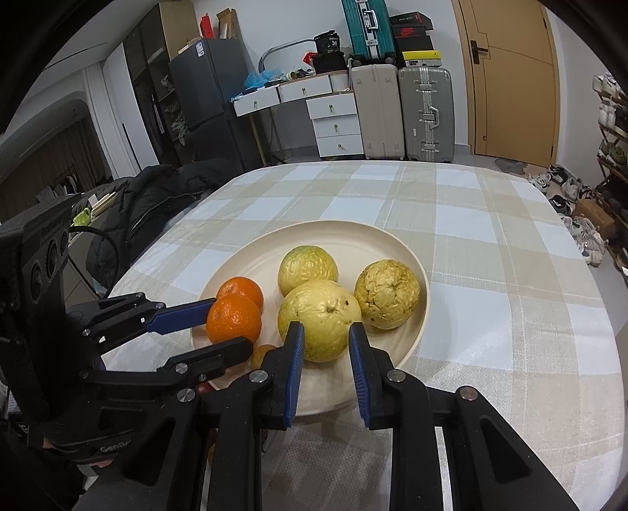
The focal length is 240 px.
Which lies at the greater depth: the spot at <302, 474> or the spot at <165, 178>? Answer: the spot at <165, 178>
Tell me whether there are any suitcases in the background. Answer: Yes, there are.
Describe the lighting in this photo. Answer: The room is evenly and brightly lit, with the tabletop clearly visible.
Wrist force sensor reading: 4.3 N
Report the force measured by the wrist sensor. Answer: The wrist force sensor reads 4.3 N.
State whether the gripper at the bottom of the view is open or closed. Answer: It is open.
